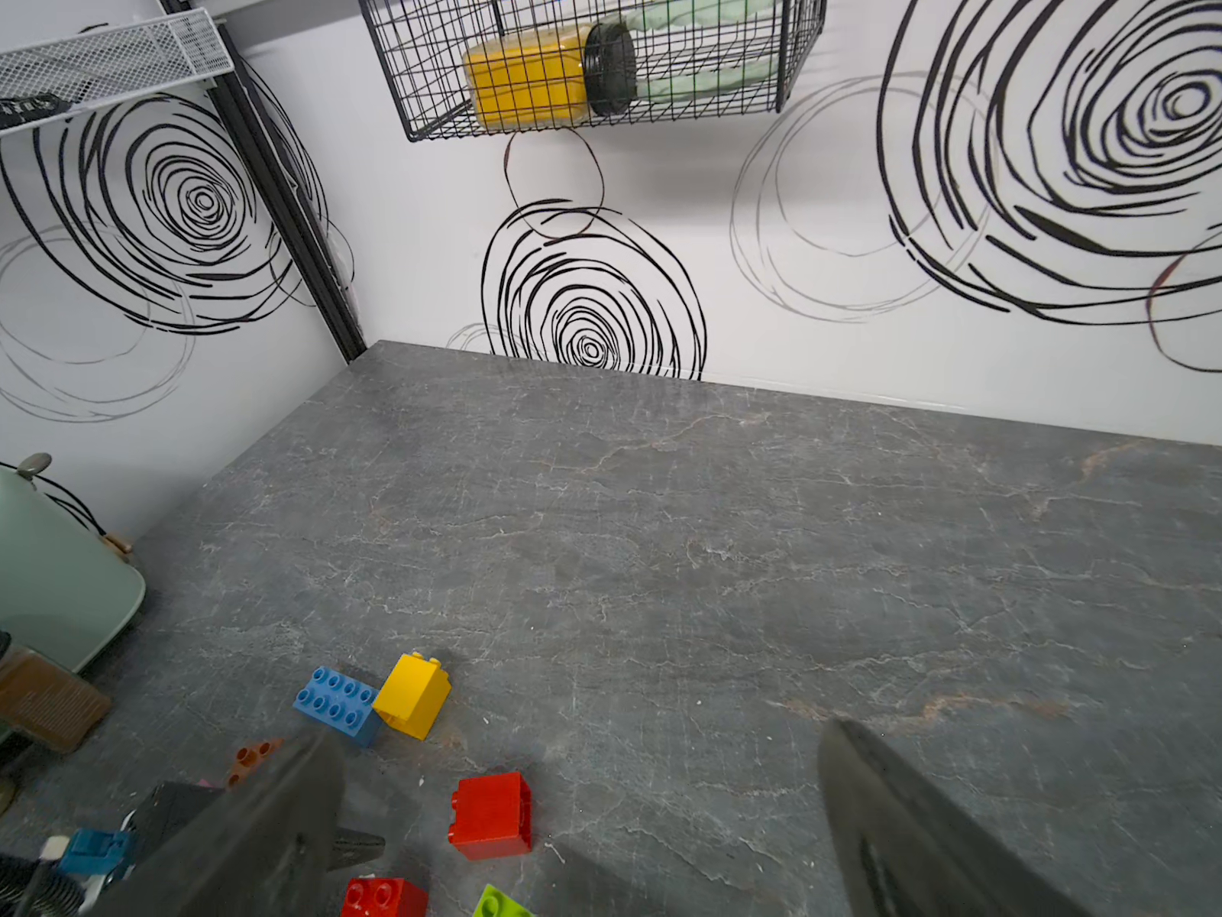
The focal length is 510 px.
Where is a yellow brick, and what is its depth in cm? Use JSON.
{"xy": [418, 685], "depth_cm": 36.0}
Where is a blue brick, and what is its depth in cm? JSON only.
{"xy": [337, 698], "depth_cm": 37.6}
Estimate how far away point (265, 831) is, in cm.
7.4
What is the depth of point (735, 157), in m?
0.464
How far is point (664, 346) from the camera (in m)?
0.616
